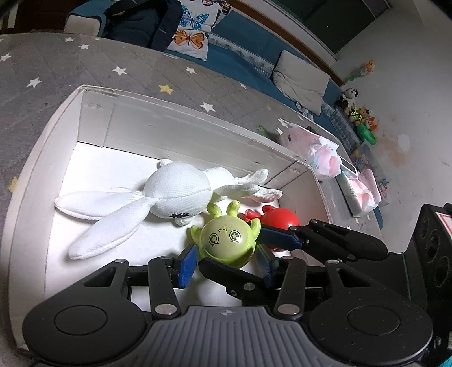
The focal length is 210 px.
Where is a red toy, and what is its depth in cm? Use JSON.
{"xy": [281, 218], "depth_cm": 21.3}
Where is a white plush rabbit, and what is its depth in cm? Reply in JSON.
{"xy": [178, 191], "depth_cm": 15.8}
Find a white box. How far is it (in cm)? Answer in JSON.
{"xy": [129, 130], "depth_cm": 17.3}
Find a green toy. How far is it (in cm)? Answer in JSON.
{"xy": [226, 238], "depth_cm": 14.4}
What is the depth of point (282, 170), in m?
0.263
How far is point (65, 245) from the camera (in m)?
0.126
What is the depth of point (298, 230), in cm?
18.3
